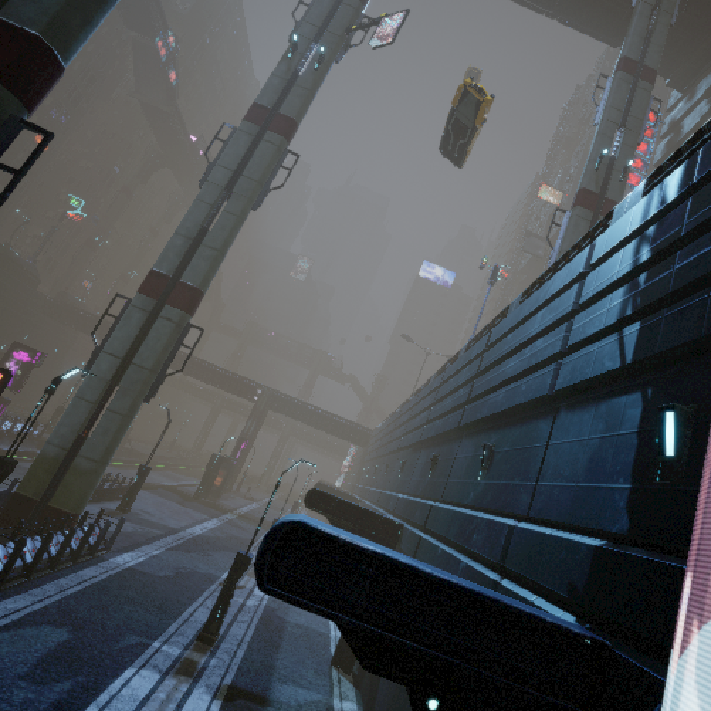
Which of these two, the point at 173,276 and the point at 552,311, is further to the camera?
the point at 173,276

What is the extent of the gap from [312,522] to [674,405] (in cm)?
417

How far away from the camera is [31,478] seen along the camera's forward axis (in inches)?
642

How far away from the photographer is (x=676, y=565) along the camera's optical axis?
13.0 ft

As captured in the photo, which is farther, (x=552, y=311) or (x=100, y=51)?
(x=100, y=51)

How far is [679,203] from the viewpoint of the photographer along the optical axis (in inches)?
261

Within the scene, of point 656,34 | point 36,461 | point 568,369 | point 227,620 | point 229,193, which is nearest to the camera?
point 568,369

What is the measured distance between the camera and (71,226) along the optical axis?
2603 inches

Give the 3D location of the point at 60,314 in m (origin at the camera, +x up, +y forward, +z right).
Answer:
(4.45, 52.81, -32.29)

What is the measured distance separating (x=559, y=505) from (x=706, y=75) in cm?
4309

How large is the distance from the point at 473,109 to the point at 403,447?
16.5m

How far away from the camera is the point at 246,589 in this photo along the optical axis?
19.4 m

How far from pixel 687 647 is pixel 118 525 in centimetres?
1903

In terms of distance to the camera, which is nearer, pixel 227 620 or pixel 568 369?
pixel 568 369

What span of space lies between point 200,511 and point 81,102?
181 ft

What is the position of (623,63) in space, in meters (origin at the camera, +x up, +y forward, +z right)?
(15.49, 23.22, 14.30)

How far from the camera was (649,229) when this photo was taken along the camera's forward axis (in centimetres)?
706

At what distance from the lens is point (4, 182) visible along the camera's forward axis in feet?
179

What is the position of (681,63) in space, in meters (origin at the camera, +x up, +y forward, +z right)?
(20.90, 31.01, 23.45)

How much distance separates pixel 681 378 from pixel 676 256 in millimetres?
1893

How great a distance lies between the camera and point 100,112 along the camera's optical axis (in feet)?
241

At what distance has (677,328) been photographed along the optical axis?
5.33 meters

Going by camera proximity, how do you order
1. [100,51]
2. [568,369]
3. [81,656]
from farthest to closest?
1. [100,51]
2. [81,656]
3. [568,369]
